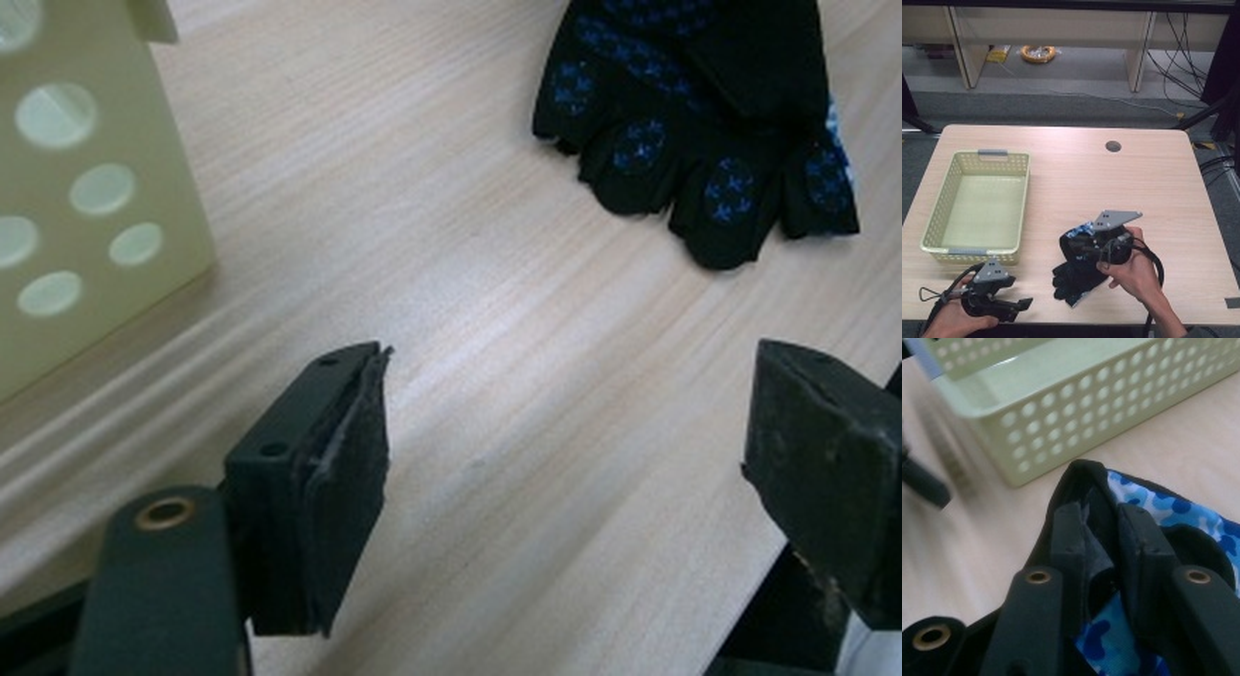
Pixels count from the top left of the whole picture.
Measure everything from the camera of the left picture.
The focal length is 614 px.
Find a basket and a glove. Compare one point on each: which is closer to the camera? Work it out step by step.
Basket: at (38, 212), depth ≈ 8.5 cm
Glove: at (711, 128), depth ≈ 16.9 cm
Depths: 8.5 < 16.9
Closer to the camera: basket
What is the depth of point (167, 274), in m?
0.118
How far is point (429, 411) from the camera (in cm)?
12.6
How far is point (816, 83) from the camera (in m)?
0.178
